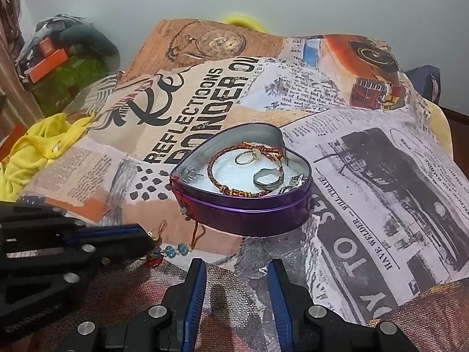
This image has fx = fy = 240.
Give your best guess for how wide the purple-rimmed silver tin near (276, 213) is.
(A) 9.7 cm
(B) 17.9 cm
(C) 5.3 cm
(D) 32.9 cm
A
Quick one: depth of the purple-rimmed silver tin near (276, 213)?
(A) 14.6 cm
(B) 29.8 cm
A
Report the point-to-point distance between the purple-rimmed silver tin near (276, 213) and the bed cover near (398, 241).
(A) 9.0 cm
(B) 4.7 cm
A
